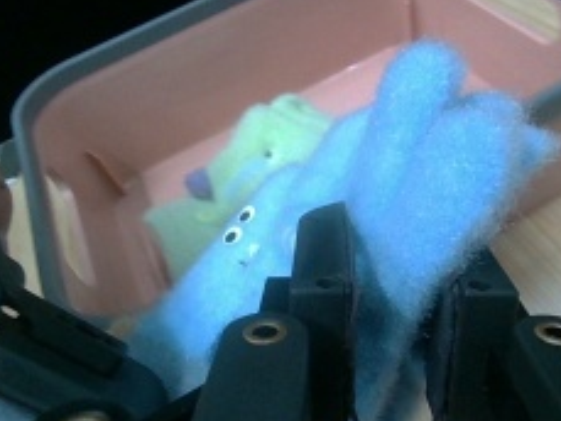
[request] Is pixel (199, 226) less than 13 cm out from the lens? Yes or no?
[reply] no
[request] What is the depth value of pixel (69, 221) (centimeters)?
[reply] Pixel (69, 221) sits about 28.3 cm away.
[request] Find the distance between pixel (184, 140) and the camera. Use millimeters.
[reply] It's about 366 mm away.
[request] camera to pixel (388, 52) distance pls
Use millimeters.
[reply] Around 381 mm.
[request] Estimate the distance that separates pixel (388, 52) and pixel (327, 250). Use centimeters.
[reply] Approximately 32.9 cm.
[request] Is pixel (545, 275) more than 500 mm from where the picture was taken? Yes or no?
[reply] no
